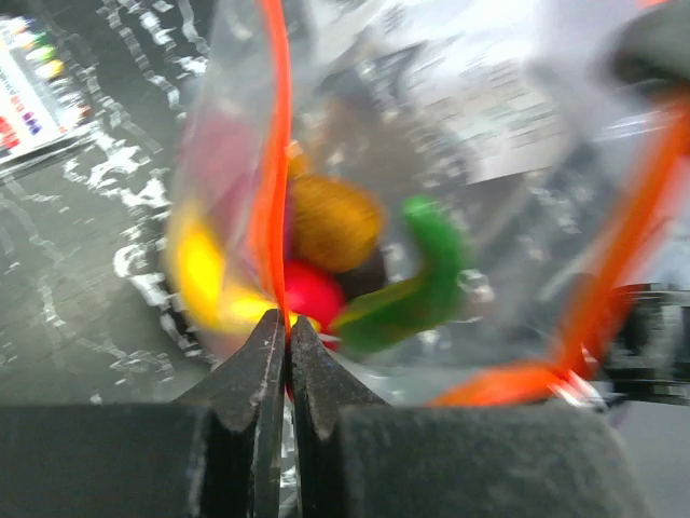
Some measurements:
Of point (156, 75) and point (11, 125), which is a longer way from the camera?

Point (156, 75).

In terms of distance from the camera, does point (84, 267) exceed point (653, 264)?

No.

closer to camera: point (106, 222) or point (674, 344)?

Point (106, 222).

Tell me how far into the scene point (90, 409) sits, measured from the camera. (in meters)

~0.032 m.

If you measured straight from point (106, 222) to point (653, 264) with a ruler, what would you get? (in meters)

~0.595 m.

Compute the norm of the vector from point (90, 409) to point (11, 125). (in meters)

~0.330 m.

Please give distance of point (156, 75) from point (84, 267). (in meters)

~0.160 m.

